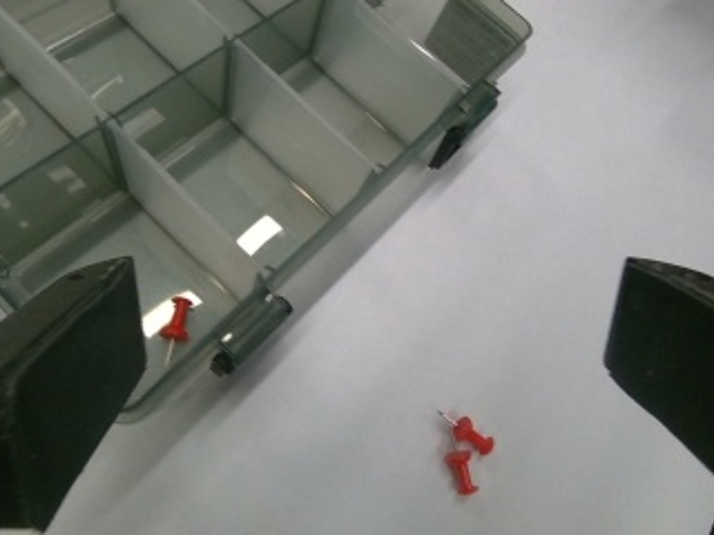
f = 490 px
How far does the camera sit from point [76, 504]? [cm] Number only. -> 13.3
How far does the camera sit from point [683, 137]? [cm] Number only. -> 26.2
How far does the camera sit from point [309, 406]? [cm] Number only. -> 16.2
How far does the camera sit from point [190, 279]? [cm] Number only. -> 16.2
